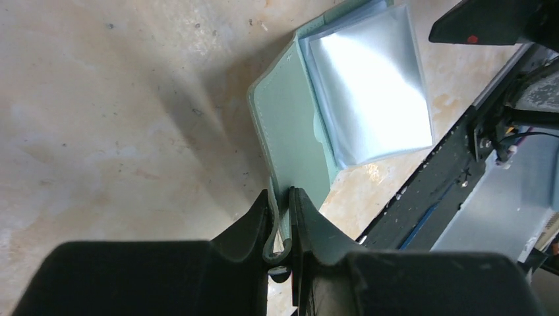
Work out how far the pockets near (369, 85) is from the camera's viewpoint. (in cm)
About 17.2 centimeters.
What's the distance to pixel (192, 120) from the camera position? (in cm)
About 14.3 centimeters.
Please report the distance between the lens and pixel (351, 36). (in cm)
About 16.2 centimeters.
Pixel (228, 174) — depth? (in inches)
About 6.4 inches.
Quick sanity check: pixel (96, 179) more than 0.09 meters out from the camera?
Yes.
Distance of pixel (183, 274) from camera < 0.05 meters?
Yes.
